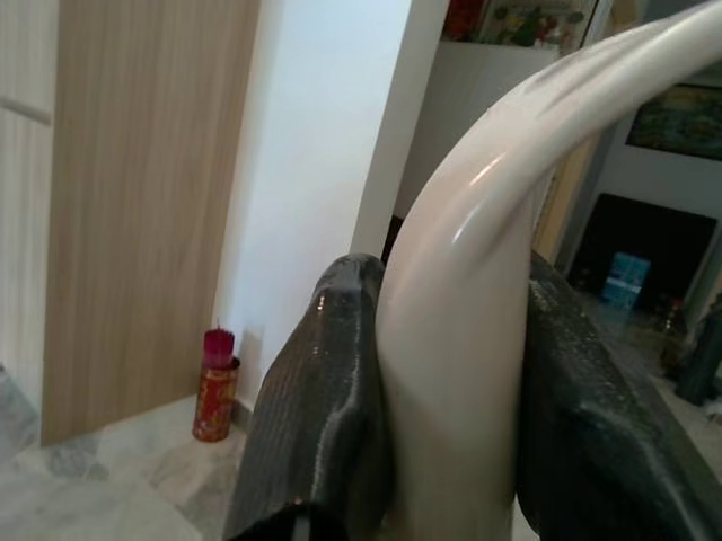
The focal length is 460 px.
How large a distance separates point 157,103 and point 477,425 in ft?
3.695

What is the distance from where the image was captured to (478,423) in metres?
0.061

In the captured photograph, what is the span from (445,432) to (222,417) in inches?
50.60

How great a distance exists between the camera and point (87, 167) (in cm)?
94.7

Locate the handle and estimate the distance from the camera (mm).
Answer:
(474,338), 58 mm

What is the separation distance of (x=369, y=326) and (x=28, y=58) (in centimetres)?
116.6

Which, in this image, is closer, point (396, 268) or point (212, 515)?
point (396, 268)

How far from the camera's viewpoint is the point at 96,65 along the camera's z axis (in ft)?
2.954

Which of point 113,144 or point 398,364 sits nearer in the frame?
point 398,364

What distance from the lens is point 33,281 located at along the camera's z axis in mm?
1004

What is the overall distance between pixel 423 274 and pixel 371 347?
0.012 m

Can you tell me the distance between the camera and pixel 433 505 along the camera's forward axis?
0.212ft

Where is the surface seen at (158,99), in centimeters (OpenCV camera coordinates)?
(-45.3, -36.6, 101.2)

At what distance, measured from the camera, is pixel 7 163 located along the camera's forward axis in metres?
1.028

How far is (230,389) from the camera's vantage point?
1.209 m

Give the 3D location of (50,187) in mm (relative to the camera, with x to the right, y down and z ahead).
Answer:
(-625, -154, 912)

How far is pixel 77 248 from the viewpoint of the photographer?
98.5 cm
